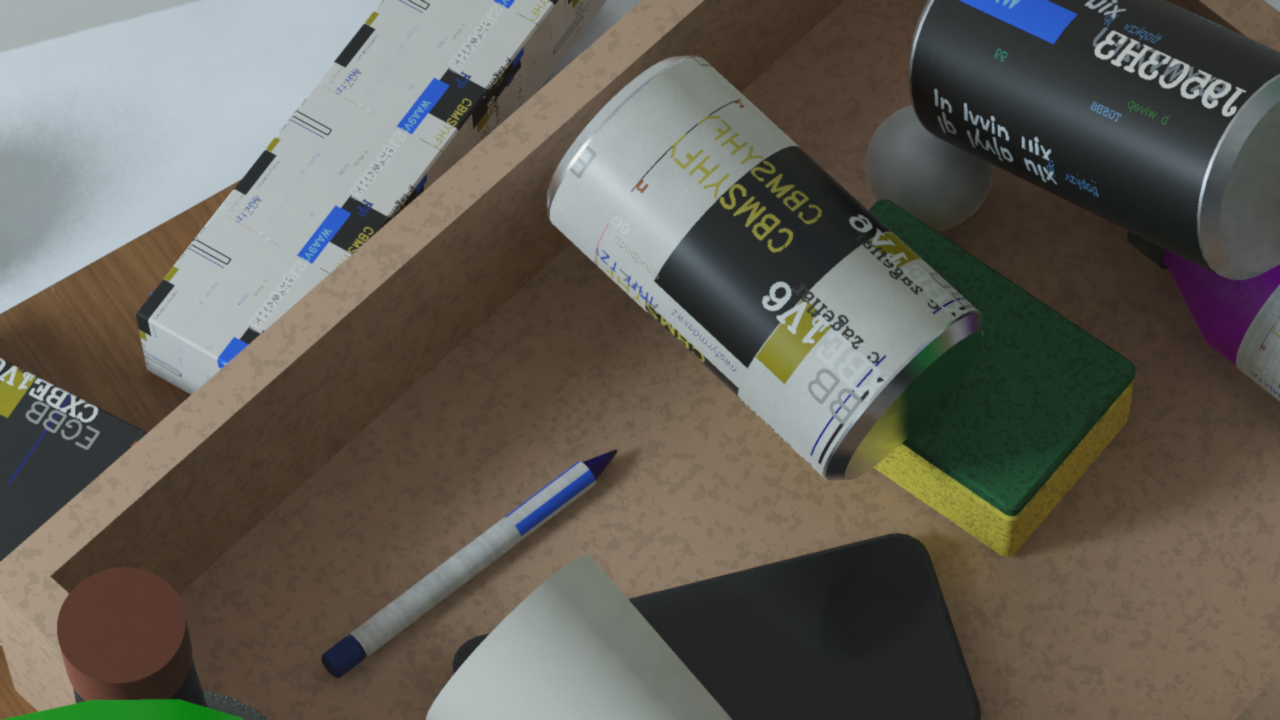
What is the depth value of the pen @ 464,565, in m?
Around 1.48 meters
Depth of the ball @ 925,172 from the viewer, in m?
Around 1.51 meters
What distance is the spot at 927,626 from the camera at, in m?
Around 1.47 meters
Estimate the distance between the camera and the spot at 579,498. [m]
Around 1.50 meters
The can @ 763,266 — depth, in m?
Around 1.42 meters
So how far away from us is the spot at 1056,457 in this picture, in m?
Around 1.47 meters
